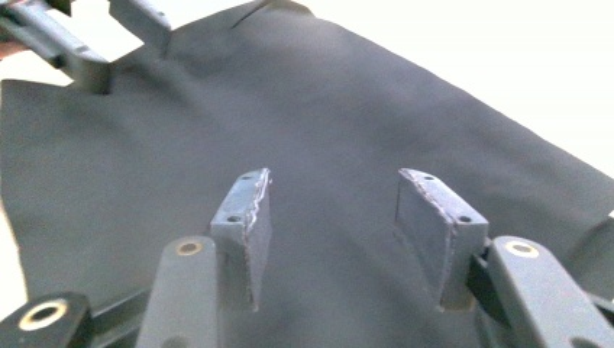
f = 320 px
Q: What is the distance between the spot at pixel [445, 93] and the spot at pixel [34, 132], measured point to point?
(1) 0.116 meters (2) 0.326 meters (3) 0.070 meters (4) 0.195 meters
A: 2
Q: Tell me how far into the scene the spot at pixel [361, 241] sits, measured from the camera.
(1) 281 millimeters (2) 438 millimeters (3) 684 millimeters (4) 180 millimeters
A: 4
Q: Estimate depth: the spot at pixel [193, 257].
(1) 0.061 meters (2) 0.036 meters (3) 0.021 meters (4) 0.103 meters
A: 1
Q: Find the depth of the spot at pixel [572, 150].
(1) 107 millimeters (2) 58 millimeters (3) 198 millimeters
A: 3
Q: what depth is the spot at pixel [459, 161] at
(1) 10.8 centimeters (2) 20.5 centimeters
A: 2
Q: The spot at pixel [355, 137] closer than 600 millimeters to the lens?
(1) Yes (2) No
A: 1
